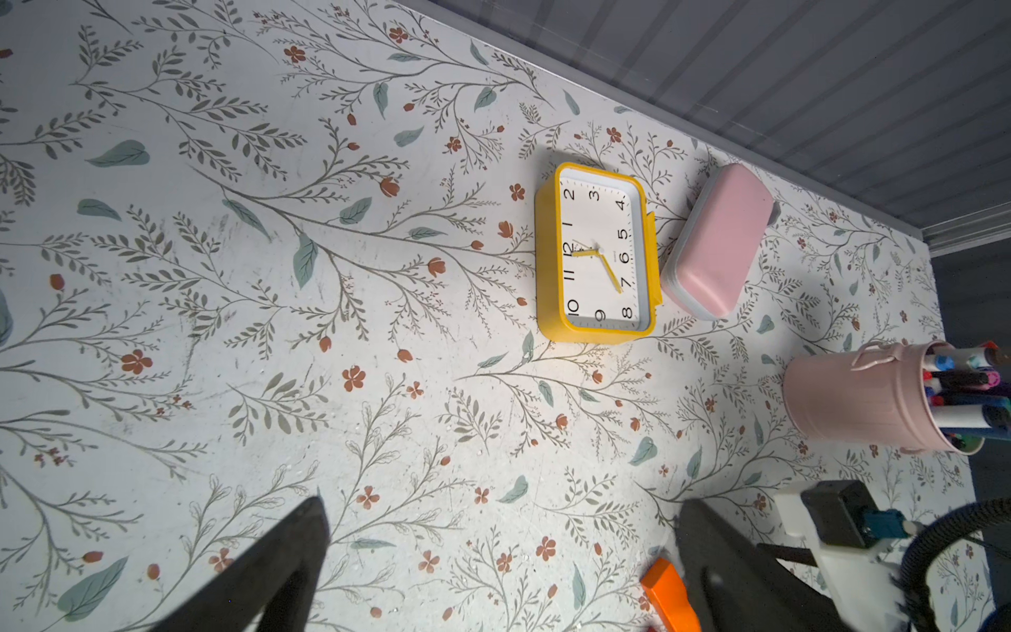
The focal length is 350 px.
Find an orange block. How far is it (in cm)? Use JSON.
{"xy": [665, 589], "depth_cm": 29.3}
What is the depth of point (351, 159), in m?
0.292
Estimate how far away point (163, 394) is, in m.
0.224
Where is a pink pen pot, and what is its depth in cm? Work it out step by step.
Location: (854, 396)
Endpoints: (880, 444), (890, 344)
Size in pixels = √((890 - 880)² + (444 - 344)²) = 100 px
Real size ≈ 9.0 cm
Depth = focal length × real size / size in pixels = 350 × 9.0 / 100 = 31.5 cm
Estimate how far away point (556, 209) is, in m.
0.300
